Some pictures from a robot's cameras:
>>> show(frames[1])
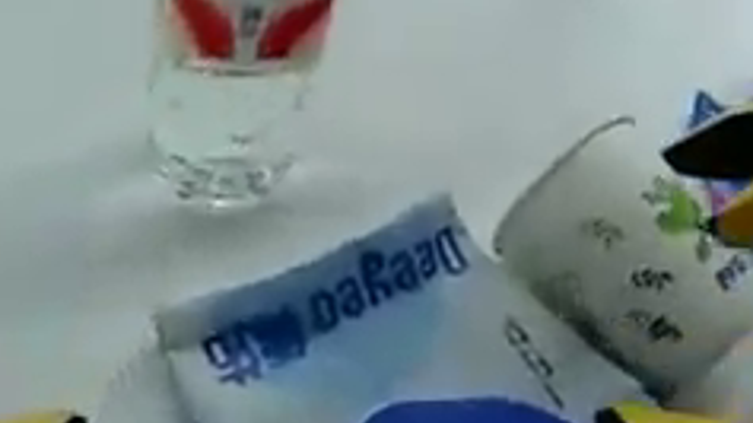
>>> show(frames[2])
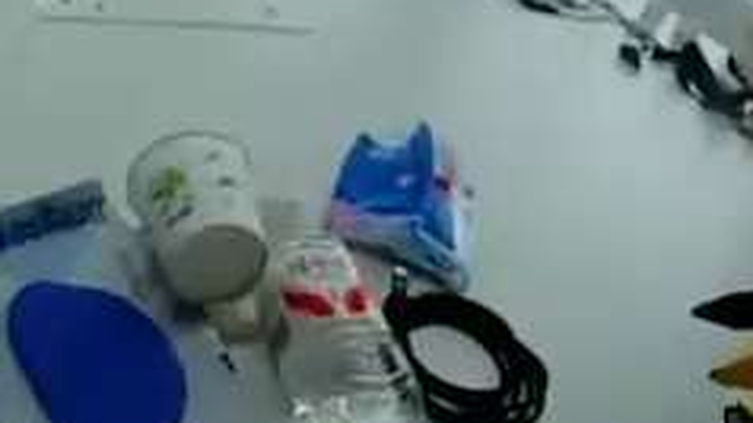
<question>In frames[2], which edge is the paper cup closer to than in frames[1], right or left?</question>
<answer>left</answer>
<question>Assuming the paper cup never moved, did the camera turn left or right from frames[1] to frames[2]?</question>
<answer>right</answer>
